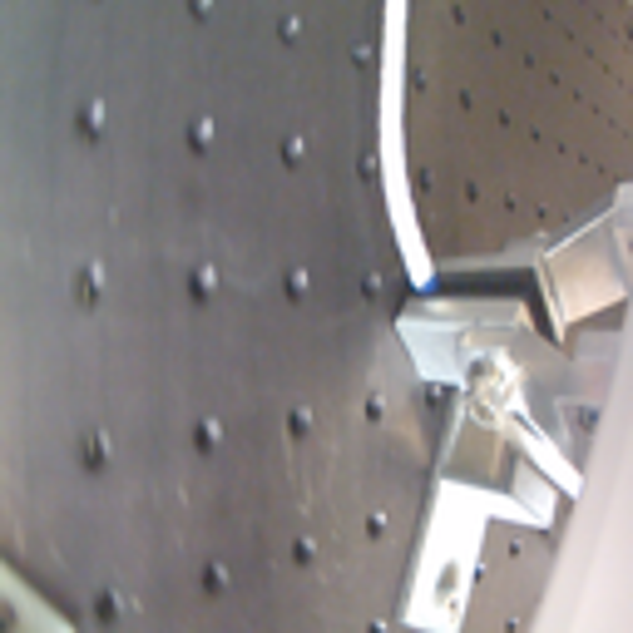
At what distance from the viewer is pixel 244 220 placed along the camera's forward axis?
116 mm

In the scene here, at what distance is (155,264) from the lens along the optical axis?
10.4 centimetres

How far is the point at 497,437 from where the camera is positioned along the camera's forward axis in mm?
145

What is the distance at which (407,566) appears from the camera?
0.146 meters

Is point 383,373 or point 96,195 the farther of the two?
point 383,373

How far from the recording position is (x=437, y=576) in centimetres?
15.0

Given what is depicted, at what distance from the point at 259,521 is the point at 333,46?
9.2 cm

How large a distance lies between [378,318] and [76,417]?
8.0 cm

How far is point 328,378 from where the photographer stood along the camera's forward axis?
130 millimetres

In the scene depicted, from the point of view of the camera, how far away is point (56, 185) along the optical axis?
0.091 m

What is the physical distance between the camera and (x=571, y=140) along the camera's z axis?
0.220 m

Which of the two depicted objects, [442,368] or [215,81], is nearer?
[215,81]

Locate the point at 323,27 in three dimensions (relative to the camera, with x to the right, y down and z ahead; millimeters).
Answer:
(3, -58, 131)

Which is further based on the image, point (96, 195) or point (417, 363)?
point (417, 363)

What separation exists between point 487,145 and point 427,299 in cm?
6.2

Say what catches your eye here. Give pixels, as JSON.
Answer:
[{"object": "cable", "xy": [398, 200]}]

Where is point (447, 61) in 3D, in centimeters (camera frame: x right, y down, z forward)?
(4.5, -6.5, 16.4)
